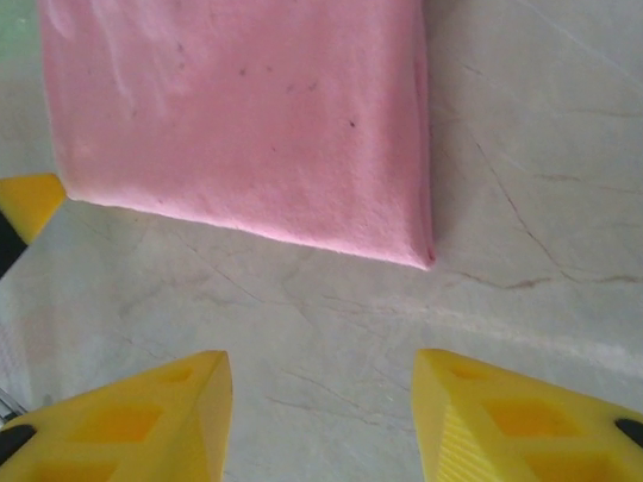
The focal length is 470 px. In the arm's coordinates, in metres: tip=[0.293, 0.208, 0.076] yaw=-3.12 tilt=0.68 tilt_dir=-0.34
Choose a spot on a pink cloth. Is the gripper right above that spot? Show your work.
Pink cloth: pixel (235, 56)
Going straight down, the gripper lands at: (446, 271)
Gap right in the image ≈ -0.078 m
Gap up in the image ≈ 0.067 m
Image right, in the arm's axes = (cos(yaw), sin(yaw)) = (cos(-3.12), sin(-3.12)) = (-1.000, -0.022)
Image up, in the arm's axes = (-sin(yaw), cos(yaw)) = (0.022, -1.000)
Move = gap right × image right + gap up × image up = -0.078 × (-1.000, -0.022) + 0.067 × (0.022, -1.000) = (0.079, -0.065) m
Goal = tip + move = (0.293, 0.208) + (0.079, -0.065) = (0.372, 0.143) m
Distance to move = √(0.079² + (-0.065)²) = 0.102 m
Lined up (within 0.02 m)? 0.102 ≥ 0.02, so no
